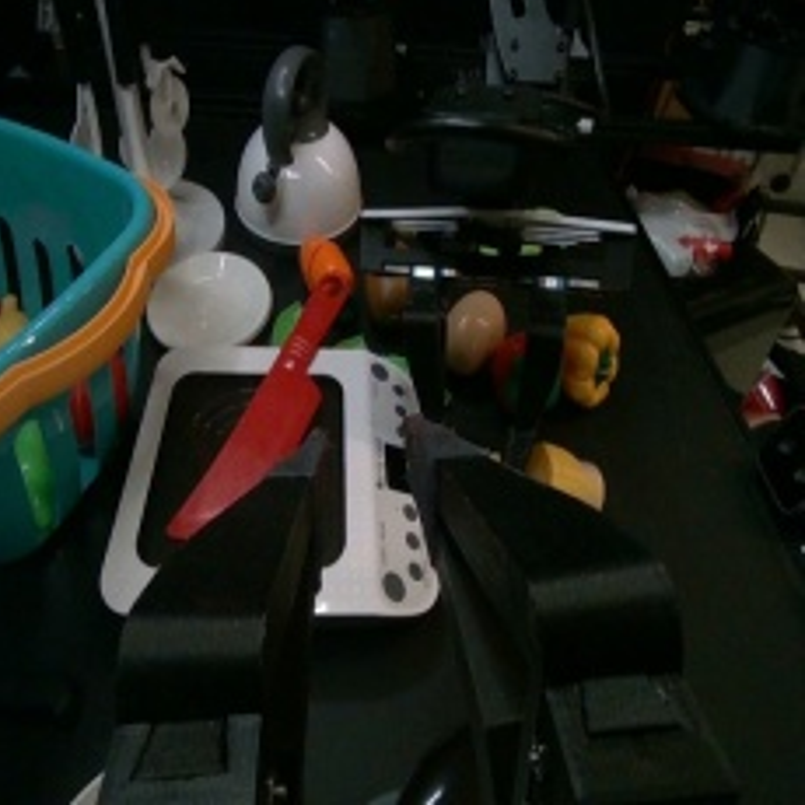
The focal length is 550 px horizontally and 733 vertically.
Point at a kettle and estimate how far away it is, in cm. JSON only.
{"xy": [299, 176], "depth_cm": 47.4}
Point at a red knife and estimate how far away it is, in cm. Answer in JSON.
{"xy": [285, 404], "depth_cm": 34.1}
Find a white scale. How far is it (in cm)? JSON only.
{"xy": [383, 568], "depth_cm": 28.4}
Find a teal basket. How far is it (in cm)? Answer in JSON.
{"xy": [82, 243], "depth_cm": 34.7}
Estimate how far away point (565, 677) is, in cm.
7.1
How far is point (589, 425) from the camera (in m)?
0.387
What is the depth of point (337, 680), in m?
0.279
